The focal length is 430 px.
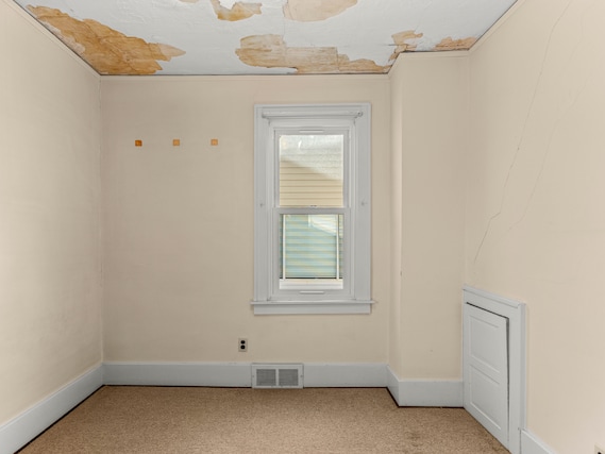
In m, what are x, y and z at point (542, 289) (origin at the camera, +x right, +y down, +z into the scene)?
(1.22, 0.32, 2.15)

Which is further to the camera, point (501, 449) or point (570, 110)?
point (501, 449)

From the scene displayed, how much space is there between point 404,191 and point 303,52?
1228 mm

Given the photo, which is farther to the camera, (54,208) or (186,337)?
(186,337)

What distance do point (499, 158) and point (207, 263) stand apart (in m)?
2.29

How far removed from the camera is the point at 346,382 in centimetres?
344

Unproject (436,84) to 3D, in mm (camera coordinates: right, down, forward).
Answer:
(970, -1031, 3074)

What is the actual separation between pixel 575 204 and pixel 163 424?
2.70 meters

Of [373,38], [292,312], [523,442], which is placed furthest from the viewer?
[292,312]

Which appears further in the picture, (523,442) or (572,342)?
(523,442)

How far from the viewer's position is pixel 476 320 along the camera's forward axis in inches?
113

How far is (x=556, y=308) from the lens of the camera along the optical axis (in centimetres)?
204

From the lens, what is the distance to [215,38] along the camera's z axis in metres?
2.80

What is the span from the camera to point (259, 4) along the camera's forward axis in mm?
2371

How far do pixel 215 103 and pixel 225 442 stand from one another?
249cm

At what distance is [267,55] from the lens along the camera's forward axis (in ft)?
10.1

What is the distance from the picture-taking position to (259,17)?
2.52 meters

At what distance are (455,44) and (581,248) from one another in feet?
5.67

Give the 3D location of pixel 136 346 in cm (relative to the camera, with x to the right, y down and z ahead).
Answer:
(-136, 98, 349)

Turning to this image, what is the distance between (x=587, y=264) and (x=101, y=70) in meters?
3.50

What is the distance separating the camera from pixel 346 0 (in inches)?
91.5

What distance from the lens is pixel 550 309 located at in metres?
2.09

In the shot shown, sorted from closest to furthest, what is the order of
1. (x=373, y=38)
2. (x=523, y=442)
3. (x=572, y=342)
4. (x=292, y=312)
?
(x=572, y=342) → (x=523, y=442) → (x=373, y=38) → (x=292, y=312)
